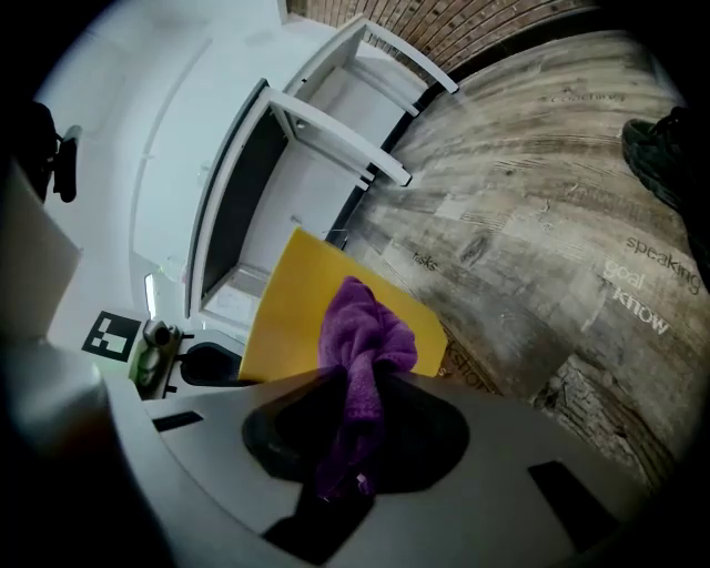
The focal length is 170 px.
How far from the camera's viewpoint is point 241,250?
50.03 inches

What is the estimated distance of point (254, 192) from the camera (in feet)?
3.095

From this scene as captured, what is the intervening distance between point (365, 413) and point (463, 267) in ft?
1.051

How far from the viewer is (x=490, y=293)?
237mm

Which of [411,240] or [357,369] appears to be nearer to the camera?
[357,369]

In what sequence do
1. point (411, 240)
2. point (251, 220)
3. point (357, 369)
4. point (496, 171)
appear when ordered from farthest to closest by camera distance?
point (251, 220) → point (411, 240) → point (496, 171) → point (357, 369)

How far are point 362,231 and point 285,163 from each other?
860 millimetres

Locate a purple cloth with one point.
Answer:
[361, 333]

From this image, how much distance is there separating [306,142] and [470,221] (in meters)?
1.327

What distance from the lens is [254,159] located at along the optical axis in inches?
26.72

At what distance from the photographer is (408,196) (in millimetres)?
617

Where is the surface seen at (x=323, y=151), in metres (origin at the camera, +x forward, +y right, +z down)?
(1.073, -0.281, -1.031)

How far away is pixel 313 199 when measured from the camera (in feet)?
4.121

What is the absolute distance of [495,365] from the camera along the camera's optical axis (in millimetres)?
189

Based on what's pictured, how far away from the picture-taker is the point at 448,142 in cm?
50.2

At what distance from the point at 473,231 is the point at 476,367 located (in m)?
0.267

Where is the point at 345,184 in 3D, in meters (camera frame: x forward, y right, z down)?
(1.259, -0.118, -0.830)

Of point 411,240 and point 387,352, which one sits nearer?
point 387,352
